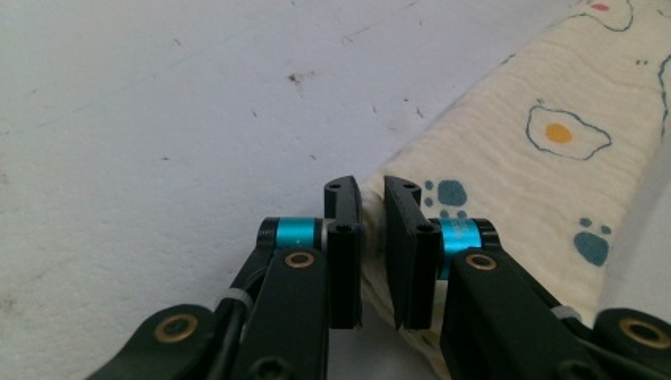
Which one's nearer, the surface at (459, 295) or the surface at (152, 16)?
The surface at (459, 295).
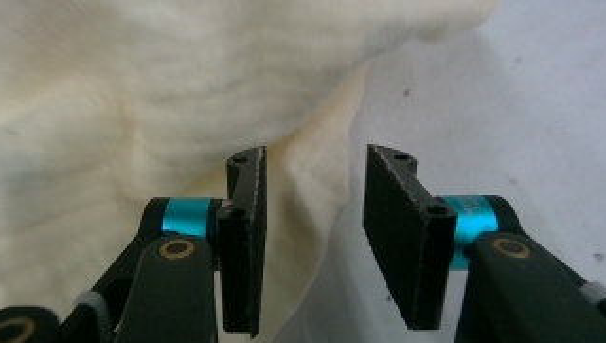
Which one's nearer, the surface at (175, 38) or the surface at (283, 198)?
The surface at (283, 198).
